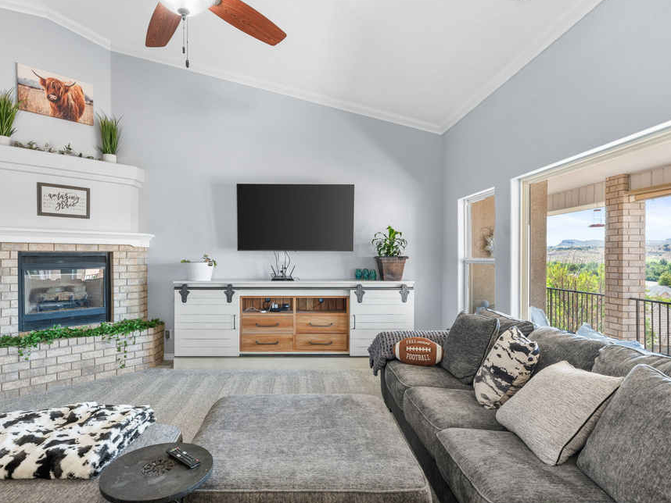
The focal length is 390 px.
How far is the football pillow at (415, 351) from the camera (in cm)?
278.5
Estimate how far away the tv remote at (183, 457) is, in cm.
143.8
